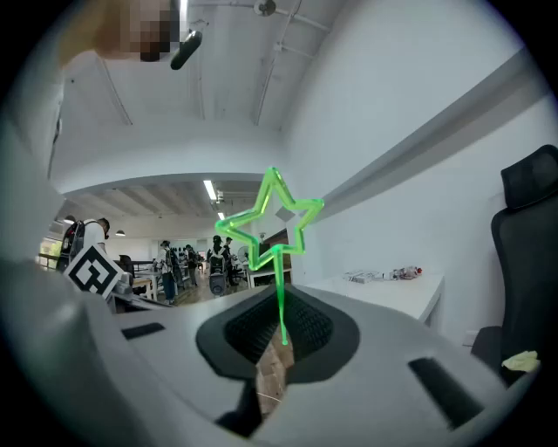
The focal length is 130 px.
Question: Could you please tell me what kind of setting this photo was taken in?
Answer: It was taken indoors, in a large room with white walls and several people in the background.

Question: So is the star stick at pixel (x=271, y=223) further from the camera than 2 metres, would you say? Yes or no?
Answer: Yes.

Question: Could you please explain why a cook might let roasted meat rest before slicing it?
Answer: Resting helps the meat keep more of its juices when it is cut.

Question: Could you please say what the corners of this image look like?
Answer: The corners are dark, as in a photo taken through a wide, fisheye-style lens.

Question: Give the 3D distance separating the star stick at pixel (x=271, y=223) and the spot at pixel (x=299, y=277).
Answer: 1.72 metres.

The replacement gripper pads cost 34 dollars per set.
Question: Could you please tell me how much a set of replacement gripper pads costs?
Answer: 34 dollars

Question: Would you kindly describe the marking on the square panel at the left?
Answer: A black-and-white blocky pattern

